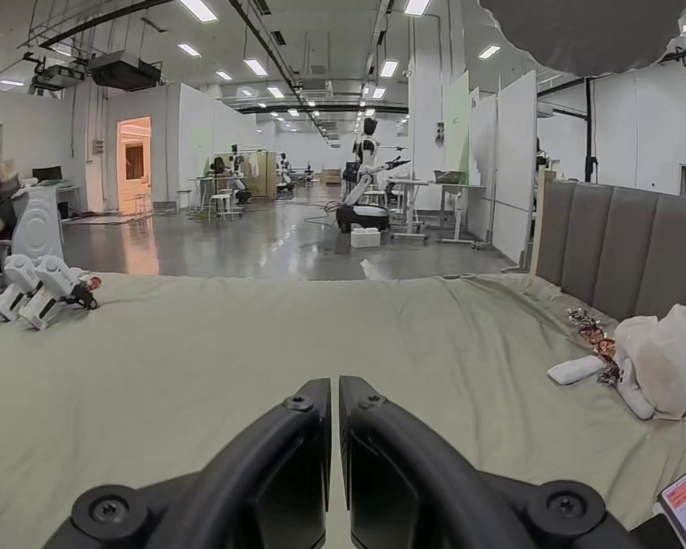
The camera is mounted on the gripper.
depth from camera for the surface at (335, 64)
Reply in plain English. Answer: The camera is separated from the surface at (335, 64) by 6.68 m.
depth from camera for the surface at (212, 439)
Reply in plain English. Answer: The camera is separated from the surface at (212, 439) by 0.38 m.
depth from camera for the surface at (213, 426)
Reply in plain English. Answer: The camera is separated from the surface at (213, 426) by 0.41 m.
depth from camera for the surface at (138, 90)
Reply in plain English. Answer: The camera is separated from the surface at (138, 90) by 5.50 m.
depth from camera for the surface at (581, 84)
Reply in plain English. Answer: The camera is separated from the surface at (581, 84) by 5.39 m.
